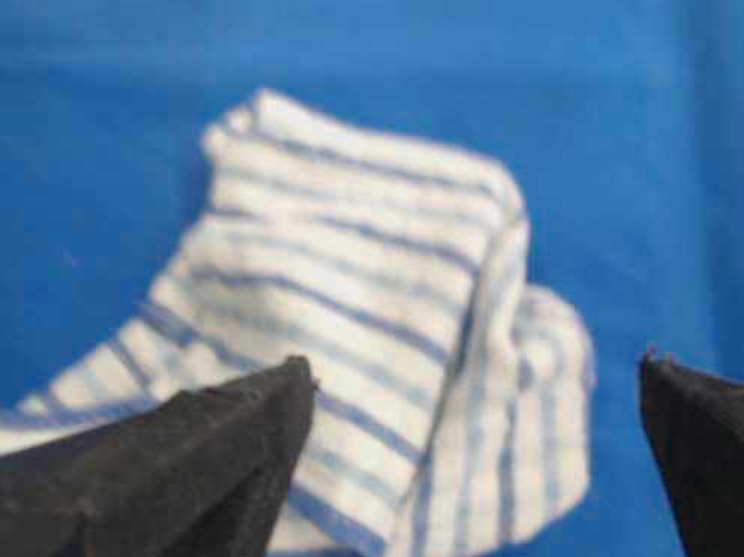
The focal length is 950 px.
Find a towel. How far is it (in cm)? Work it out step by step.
Pixel: (376, 337)
Opposite edges: (174, 254), (547, 524)
Span in the image = √((547 − 174)² + (524 − 254)²) = 460 px
True span ≈ 15.4 cm
Depth = focal length × true span ÷ span in the image = 950 × 15.4 ÷ 460 = 31.8 cm
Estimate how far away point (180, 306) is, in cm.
32.0
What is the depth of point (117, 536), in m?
0.097
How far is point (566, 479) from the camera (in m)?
0.300
